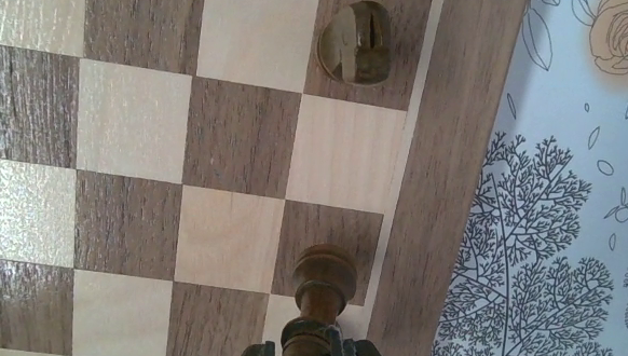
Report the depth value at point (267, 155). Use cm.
13.2 centimetres
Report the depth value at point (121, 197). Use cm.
13.2 centimetres
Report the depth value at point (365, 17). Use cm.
9.1 centimetres
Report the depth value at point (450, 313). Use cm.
17.5 centimetres
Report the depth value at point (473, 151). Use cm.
13.6 centimetres
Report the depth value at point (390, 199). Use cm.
13.8 centimetres
